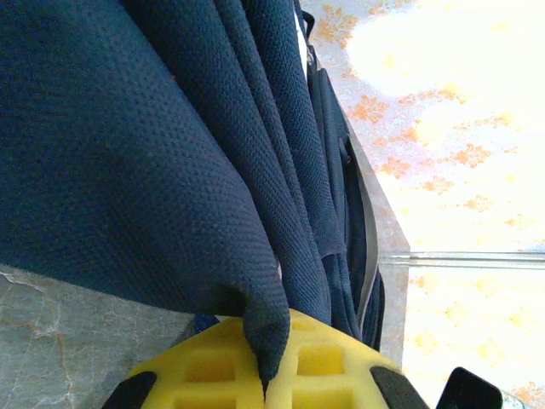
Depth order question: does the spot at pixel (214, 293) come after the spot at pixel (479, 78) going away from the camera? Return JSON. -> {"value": false}
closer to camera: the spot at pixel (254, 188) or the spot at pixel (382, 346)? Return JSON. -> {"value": "spot at pixel (254, 188)"}
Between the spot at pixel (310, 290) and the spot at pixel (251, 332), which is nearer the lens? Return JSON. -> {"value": "spot at pixel (251, 332)"}
